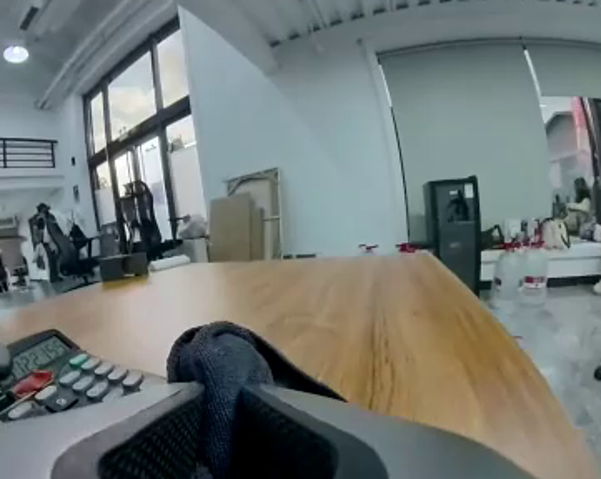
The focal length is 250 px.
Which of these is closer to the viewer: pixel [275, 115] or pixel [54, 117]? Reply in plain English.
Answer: Pixel [275, 115] is nearer.
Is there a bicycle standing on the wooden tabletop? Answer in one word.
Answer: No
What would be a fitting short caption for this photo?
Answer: Wooden table in a bright workspace
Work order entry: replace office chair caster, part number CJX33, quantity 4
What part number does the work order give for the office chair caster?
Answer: The part number is CJX33.
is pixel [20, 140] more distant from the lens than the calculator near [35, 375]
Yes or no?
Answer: yes
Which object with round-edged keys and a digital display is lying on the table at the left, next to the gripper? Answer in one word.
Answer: Calculator
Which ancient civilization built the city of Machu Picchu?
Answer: The Inca
